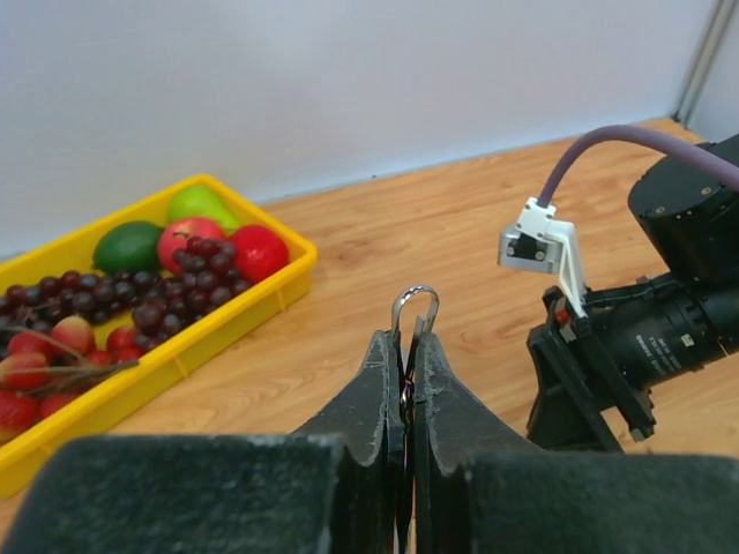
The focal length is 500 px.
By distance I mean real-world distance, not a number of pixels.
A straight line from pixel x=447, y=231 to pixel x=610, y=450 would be 42.8cm long.
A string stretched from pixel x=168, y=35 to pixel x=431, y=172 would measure 39.8cm.
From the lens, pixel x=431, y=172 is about 78.8cm away.
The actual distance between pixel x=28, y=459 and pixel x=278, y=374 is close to 21.8cm.
